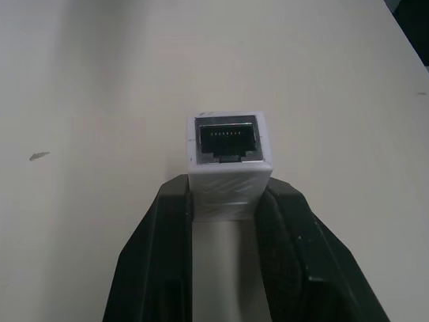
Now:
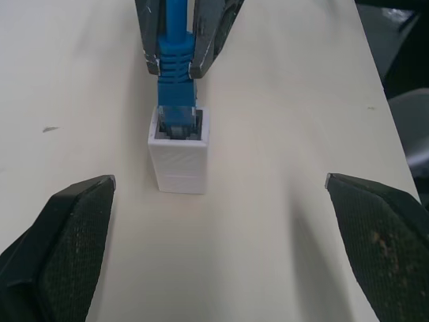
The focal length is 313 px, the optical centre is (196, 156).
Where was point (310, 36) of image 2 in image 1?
[304, 10]
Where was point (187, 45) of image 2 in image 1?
moved
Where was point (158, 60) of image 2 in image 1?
moved
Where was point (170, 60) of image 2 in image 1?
moved
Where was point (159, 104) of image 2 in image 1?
moved
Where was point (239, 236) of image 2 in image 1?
hidden
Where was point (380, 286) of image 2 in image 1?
on the gripper
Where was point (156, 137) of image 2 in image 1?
moved
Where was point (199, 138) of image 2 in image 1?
moved
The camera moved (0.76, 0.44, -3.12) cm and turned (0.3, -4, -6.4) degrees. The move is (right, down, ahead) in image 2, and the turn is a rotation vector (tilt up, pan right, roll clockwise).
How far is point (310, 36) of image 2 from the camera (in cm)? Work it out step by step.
Same point in image 1: (304, 10)
Lens distortion: small
Corrected for the turn = (304, 10) rotated by (-0.3, 4, 6.4) degrees = (345, 22)
Parallax in x = 345 − 310 = 35 px
Pixels from centre = 345 − 196 = 149 px
Depth = (focal length × move right − pixels from centre × move ahead) ÷ parallax = (313 × 0.76 − 149 × (-3.12)) ÷ 35 = (237.88 − (-464.88)) ÷ 35 = 702.76 ÷ 35 = 20.1 cm
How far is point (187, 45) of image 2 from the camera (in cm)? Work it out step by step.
Same point in image 1: it moved, so can't triangulate
Estimated depth ≈ 9.0 cm
